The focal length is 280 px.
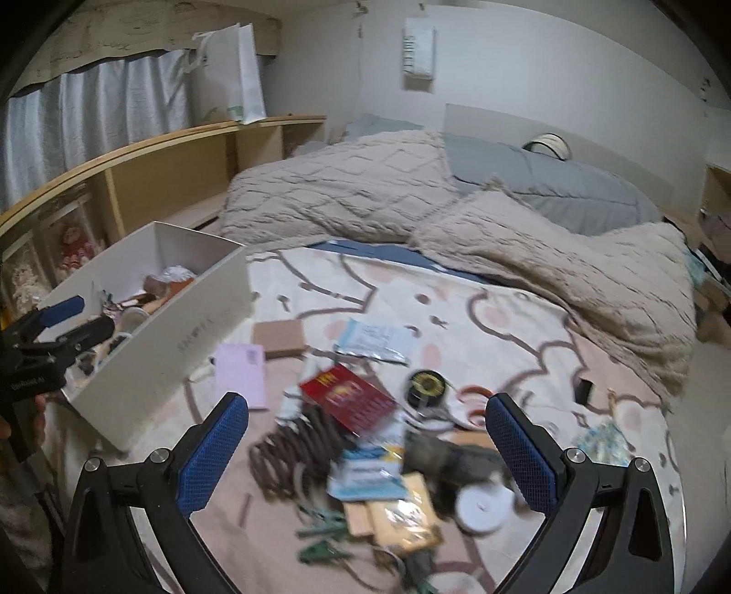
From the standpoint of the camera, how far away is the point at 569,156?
2.296 ft

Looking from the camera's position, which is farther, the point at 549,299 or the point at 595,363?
the point at 549,299

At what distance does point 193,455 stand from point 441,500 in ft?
0.693

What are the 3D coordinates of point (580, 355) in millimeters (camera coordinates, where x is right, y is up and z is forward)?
(333, -64, 349)

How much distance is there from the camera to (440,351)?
1.214 ft

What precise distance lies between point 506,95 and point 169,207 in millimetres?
1358

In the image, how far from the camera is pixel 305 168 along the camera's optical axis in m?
0.664

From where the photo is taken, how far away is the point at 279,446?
0.222 metres

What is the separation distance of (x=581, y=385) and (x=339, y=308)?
382 mm

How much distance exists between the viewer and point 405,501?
0.193 meters

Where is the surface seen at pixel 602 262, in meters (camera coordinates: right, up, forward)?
(0.480, 0.108, 0.422)

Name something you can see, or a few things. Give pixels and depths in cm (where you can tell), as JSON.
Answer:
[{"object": "white disc", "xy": [484, 507], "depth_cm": 19.2}, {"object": "coiled cord", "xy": [292, 452]}, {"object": "red packet", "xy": [346, 396], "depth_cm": 26.3}, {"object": "white box", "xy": [182, 338], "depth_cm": 28.5}, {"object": "bed", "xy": [502, 320], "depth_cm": 41.6}]

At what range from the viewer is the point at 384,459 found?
8.66 inches

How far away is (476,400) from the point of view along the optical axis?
29.7cm

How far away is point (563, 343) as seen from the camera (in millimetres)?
370

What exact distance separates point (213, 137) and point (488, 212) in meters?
1.033

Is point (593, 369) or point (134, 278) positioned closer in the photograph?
point (593, 369)

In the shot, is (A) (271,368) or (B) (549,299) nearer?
(A) (271,368)
